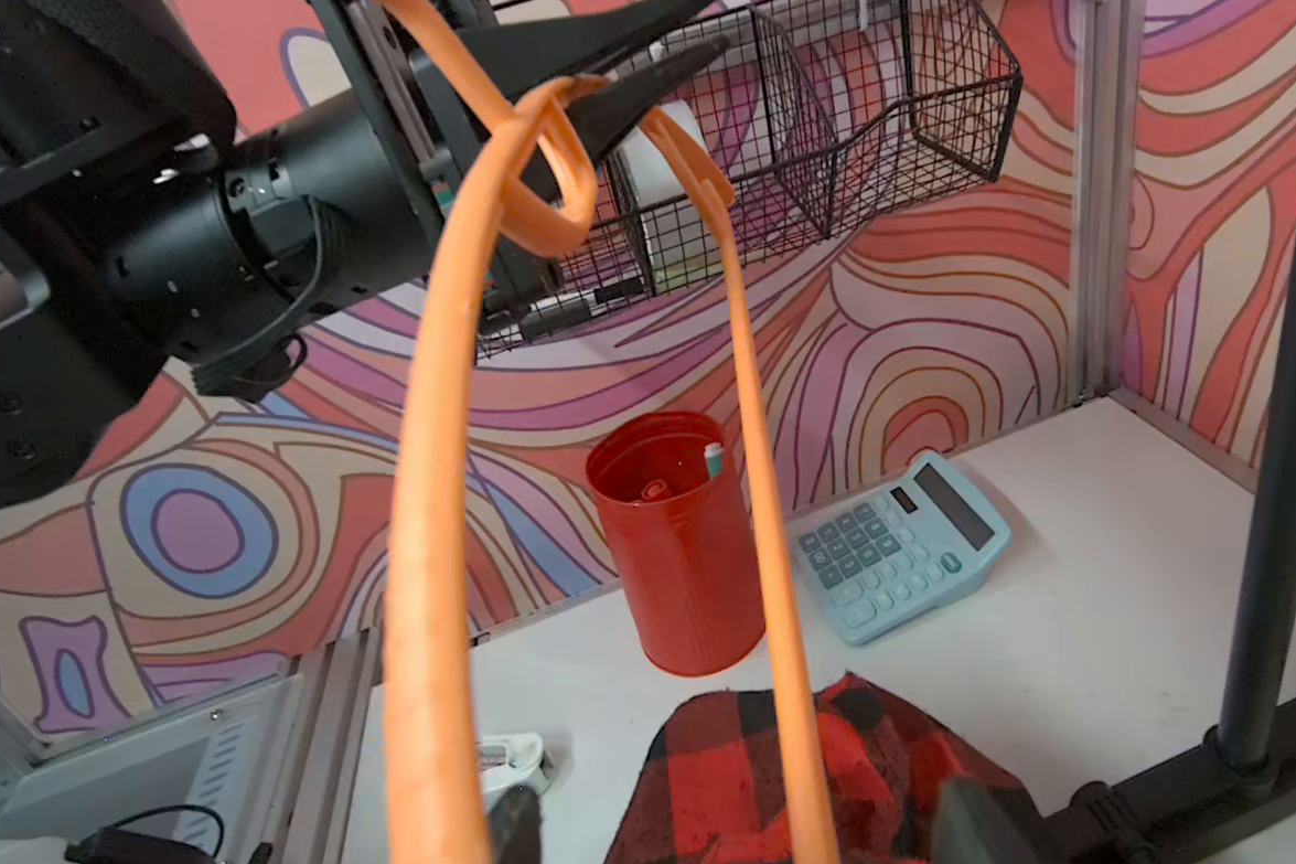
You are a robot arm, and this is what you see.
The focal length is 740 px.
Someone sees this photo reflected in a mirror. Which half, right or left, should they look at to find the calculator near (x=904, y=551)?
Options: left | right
left
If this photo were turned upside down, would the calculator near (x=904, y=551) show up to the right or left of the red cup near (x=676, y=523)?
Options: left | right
left
